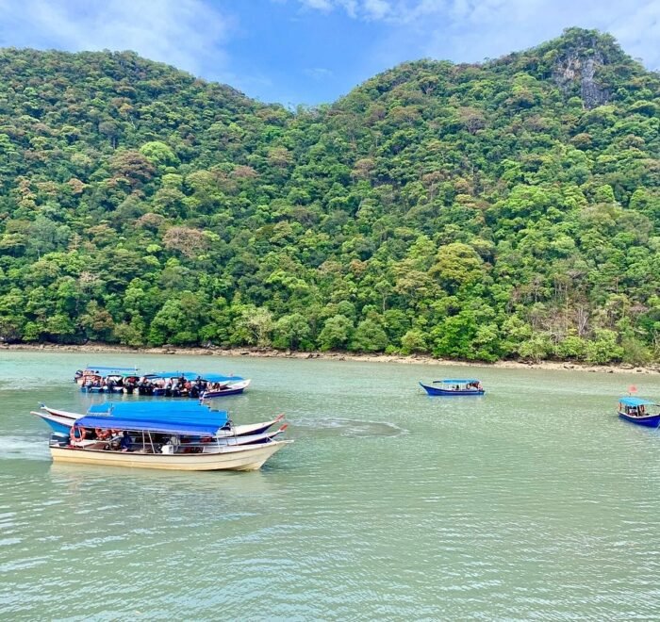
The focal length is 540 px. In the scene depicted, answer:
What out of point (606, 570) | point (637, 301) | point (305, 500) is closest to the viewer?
point (606, 570)

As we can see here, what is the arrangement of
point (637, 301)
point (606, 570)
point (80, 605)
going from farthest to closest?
point (637, 301), point (606, 570), point (80, 605)

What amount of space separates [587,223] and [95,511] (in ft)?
227

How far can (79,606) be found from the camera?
9.45m

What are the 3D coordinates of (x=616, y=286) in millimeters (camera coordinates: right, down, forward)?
(32312, -2715, 61156)

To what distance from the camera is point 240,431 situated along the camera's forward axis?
20.2 meters

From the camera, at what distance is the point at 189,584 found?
1031cm

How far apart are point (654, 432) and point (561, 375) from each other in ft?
83.2

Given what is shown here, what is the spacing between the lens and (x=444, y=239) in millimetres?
74375

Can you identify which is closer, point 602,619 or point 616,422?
point 602,619

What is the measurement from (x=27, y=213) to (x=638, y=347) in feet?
265

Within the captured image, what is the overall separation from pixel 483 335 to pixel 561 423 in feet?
105

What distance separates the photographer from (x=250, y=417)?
27203mm

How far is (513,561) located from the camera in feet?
38.3

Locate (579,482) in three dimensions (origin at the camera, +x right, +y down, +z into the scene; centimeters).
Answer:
(816, 560, 1772)

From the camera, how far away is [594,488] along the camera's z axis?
17078 millimetres

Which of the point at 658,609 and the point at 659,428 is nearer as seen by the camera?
the point at 658,609

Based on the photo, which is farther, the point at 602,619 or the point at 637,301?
the point at 637,301

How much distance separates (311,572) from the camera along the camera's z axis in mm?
10914

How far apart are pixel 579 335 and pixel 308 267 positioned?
1452 inches

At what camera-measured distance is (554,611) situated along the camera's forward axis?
32.1ft

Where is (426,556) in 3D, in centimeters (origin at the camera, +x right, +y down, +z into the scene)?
(211, 535, 1180)

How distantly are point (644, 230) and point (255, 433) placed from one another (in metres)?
64.2
